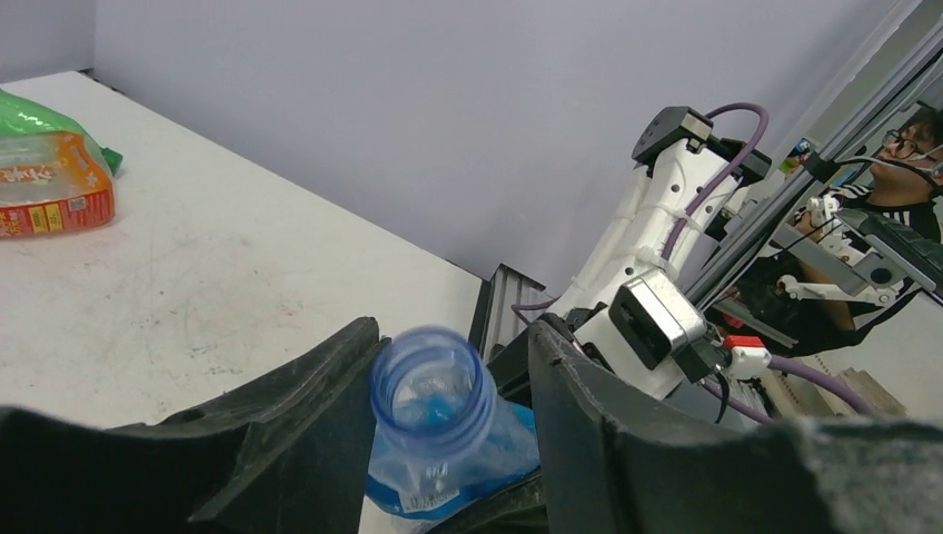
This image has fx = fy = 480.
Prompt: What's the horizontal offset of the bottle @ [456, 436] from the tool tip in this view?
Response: 2 mm to the right

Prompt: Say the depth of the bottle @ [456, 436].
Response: approximately 128 mm

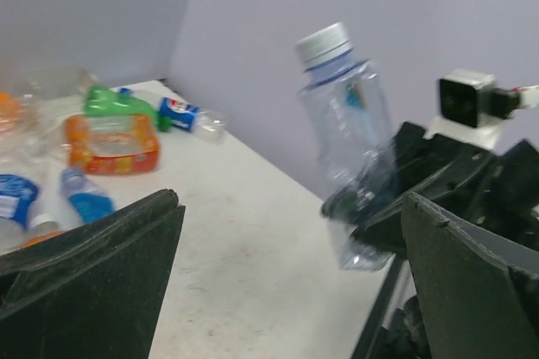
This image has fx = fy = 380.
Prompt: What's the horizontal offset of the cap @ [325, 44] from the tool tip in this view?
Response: 18 mm to the right

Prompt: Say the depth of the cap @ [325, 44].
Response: approximately 228 mm

